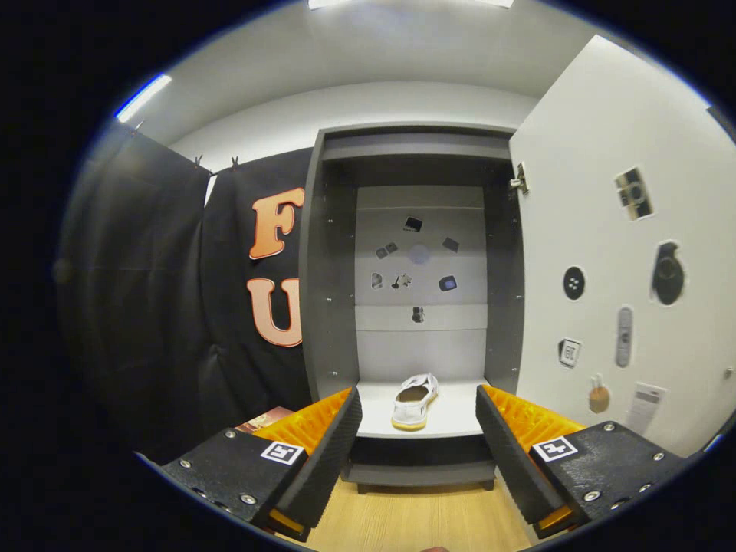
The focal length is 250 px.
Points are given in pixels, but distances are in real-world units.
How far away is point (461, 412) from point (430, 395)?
0.077m

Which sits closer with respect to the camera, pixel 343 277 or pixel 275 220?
pixel 343 277

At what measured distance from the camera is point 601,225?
0.144 m

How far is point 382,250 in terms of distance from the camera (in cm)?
65.3

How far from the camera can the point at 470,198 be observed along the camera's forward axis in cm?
61.6

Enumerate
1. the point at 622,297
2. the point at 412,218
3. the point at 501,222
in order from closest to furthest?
the point at 622,297, the point at 501,222, the point at 412,218

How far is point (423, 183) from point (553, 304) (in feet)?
1.668

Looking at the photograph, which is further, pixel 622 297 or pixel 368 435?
pixel 368 435

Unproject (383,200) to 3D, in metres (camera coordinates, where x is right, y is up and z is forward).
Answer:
(0.036, 0.238, 0.665)

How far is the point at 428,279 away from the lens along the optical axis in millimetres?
623

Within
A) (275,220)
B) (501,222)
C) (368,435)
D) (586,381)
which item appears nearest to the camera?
(586,381)

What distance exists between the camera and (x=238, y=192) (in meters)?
0.995

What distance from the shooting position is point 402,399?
42.3 cm

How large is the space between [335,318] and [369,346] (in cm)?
20.1

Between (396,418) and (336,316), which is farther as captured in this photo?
(336,316)

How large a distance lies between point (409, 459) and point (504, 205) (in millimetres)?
693

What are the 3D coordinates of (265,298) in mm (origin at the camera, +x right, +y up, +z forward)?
(-401, -94, 917)

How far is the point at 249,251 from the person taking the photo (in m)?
0.950

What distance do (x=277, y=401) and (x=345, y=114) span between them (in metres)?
1.556

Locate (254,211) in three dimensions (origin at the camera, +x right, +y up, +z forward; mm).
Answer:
(-491, 307, 962)

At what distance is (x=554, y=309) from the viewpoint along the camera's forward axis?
23.2cm

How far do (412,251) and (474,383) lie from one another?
16.64 inches

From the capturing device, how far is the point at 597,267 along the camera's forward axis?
0.505 ft
